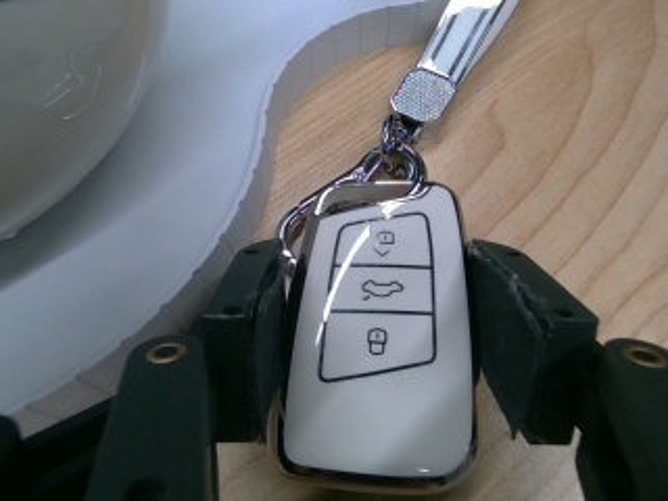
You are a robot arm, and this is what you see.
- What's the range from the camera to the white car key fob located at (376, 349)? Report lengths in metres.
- Its depth is about 0.08 metres.
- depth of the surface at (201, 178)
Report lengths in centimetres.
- About 11 centimetres from the camera.
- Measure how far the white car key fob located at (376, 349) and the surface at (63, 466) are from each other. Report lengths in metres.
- About 0.05 metres.
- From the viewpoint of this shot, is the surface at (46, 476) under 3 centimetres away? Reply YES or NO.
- NO
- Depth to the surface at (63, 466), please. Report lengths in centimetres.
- 6 centimetres from the camera.
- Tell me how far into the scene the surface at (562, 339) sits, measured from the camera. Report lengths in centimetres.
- It's about 7 centimetres away.
